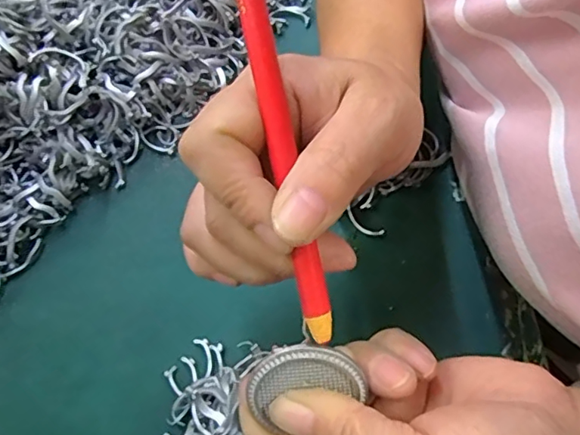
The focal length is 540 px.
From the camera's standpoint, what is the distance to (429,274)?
11.39 inches

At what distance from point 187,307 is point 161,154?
0.110 meters

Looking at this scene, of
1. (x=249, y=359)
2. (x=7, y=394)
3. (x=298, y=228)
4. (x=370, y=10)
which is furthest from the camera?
(x=7, y=394)

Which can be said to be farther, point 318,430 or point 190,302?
point 190,302

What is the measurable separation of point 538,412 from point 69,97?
0.319 m

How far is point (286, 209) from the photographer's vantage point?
0.525 ft

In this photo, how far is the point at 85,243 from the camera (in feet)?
1.136

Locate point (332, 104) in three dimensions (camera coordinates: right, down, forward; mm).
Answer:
(15, -39, 183)

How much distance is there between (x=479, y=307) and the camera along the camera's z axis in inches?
11.16

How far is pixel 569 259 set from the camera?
18.2 centimetres

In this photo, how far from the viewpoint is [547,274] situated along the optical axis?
19.4cm

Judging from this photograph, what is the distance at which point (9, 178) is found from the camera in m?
0.356

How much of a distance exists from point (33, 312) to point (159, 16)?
20.7 cm

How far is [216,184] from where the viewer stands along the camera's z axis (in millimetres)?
166

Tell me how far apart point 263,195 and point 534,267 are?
109 millimetres

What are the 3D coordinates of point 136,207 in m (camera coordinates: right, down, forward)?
(-0.097, -0.007, 0.353)

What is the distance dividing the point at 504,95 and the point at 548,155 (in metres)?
0.049

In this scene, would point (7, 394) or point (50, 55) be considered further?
point (50, 55)

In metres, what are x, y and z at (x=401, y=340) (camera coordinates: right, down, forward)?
(0.042, 0.045, 0.202)

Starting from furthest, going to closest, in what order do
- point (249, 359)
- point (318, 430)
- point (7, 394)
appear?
point (7, 394), point (249, 359), point (318, 430)

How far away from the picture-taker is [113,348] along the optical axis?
31.1 cm

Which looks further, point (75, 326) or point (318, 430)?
point (75, 326)

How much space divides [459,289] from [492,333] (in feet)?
0.089
